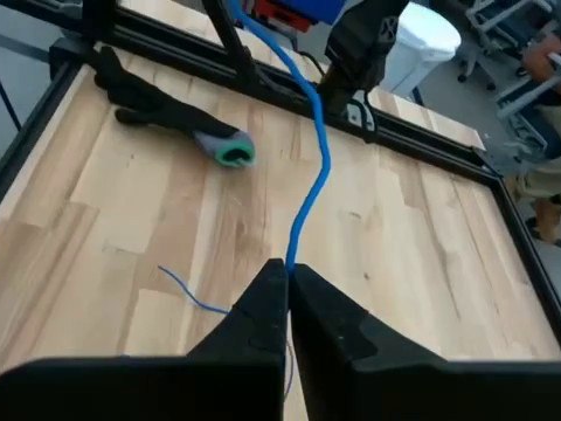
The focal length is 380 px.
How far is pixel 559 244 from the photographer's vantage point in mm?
2320

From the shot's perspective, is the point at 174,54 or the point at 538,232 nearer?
the point at 174,54

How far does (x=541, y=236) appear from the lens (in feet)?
7.294

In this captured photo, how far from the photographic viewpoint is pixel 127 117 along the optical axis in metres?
0.432

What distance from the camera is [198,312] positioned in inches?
13.90

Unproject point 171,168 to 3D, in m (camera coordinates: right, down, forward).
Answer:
(-0.129, -0.049, 0.436)

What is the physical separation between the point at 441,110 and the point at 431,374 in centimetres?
294.8

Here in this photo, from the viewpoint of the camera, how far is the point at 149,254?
0.363 meters

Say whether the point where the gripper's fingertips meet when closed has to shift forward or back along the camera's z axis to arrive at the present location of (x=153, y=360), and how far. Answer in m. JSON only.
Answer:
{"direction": "back", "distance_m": 0.075}

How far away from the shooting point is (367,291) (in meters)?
0.460

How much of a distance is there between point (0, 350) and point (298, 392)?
9.90 inches

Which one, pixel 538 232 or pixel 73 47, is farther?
pixel 538 232

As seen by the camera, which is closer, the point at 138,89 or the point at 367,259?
the point at 138,89

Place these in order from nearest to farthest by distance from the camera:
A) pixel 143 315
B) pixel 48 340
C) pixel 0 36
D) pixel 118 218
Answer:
pixel 48 340, pixel 143 315, pixel 118 218, pixel 0 36

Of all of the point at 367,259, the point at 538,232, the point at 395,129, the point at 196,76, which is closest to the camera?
the point at 367,259

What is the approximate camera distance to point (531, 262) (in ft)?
2.090

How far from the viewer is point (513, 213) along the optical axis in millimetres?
692

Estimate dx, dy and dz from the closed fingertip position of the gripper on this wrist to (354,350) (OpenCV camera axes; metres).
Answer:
(0.009, 0.003, -0.048)

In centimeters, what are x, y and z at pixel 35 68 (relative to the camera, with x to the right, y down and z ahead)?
(-93.5, -54.3, 136.9)

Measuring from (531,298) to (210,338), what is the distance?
670 mm

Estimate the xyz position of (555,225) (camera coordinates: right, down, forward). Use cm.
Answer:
(149.0, 8.0, 215.4)

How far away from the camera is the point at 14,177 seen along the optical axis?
1.136ft

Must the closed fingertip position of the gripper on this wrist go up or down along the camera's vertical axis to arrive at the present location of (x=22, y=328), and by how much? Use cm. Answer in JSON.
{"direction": "down", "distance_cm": 7.4}

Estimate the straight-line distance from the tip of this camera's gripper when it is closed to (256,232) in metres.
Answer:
0.330

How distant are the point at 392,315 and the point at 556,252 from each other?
2323 millimetres

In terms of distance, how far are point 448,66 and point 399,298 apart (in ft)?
10.843

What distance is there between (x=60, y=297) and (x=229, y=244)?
0.564ft
